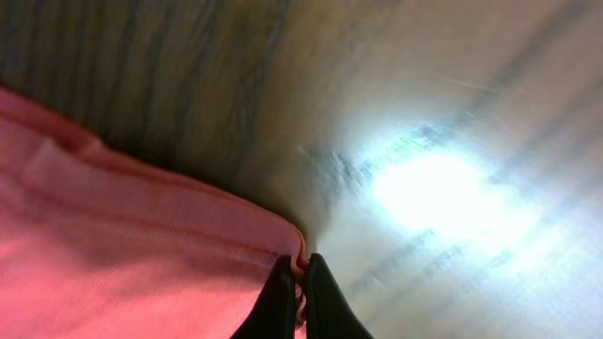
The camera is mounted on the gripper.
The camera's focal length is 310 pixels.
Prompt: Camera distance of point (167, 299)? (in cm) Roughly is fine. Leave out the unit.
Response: 11

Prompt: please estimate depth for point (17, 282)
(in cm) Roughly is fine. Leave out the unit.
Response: 10

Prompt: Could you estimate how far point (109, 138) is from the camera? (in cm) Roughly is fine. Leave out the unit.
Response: 8

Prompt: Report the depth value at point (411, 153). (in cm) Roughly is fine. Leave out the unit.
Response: 9

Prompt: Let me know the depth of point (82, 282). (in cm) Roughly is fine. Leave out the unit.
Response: 10

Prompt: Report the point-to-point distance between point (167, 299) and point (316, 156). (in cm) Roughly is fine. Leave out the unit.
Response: 7

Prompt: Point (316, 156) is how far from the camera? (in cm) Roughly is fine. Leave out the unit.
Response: 9

